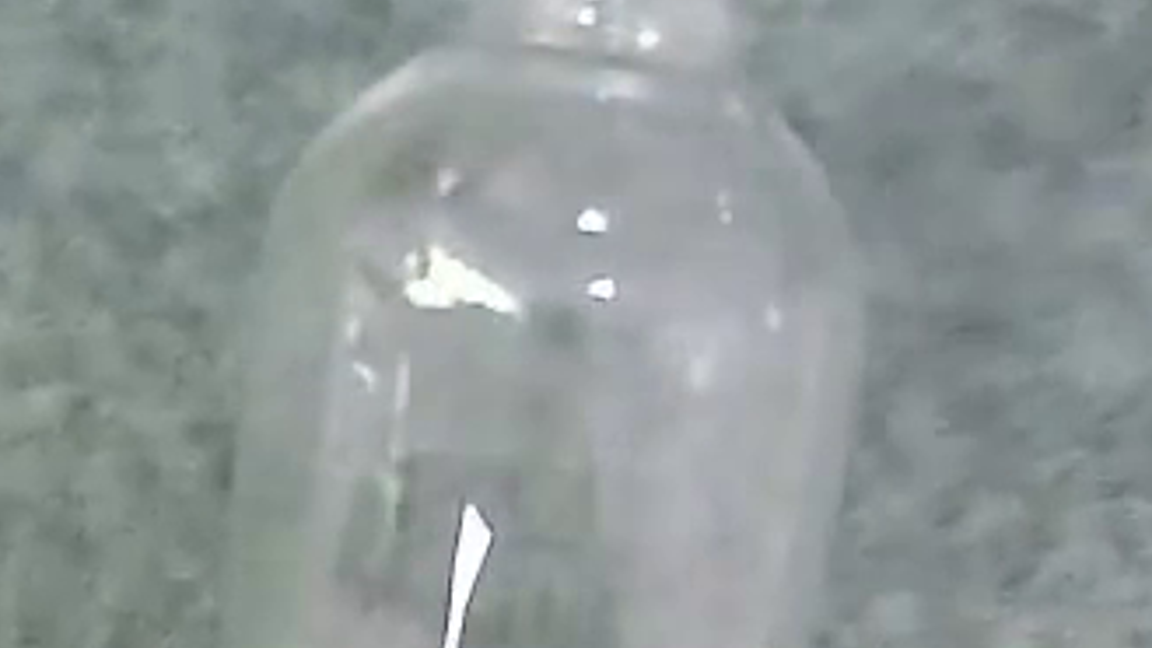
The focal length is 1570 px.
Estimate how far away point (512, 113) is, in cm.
11.9
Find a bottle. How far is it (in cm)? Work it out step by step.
Pixel: (547, 387)
Endpoints: (228, 539), (809, 603)
Span in the image = √((809 − 228)² + (603 − 539)²) = 585 px
Physical span ≈ 5.0 cm
Depth = focal length × physical span / span in the image = 1570 × 5.0 / 585 = 13.4 cm
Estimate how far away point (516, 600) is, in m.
0.125
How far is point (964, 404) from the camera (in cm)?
14.3
